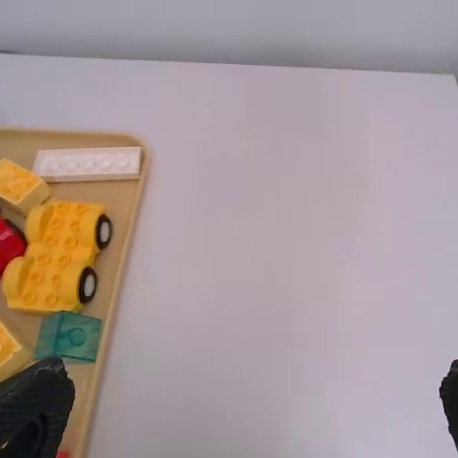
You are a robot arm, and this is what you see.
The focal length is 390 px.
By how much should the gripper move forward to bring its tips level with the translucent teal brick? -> 0.144 m
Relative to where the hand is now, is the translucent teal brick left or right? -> left
